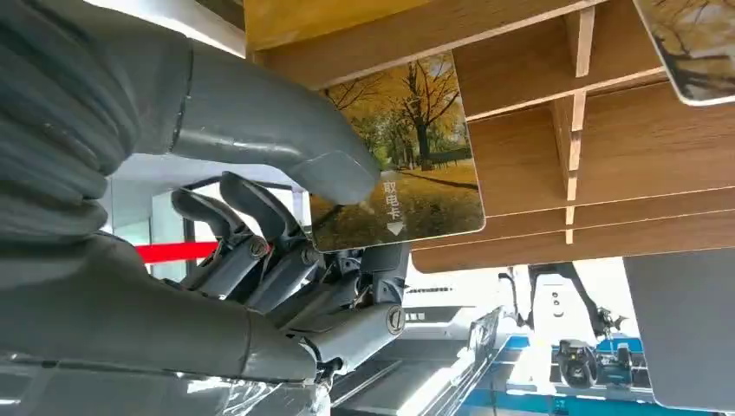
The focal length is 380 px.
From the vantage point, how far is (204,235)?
11.652 ft

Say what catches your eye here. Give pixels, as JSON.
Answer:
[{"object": "autumn-tree card", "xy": [398, 155]}]
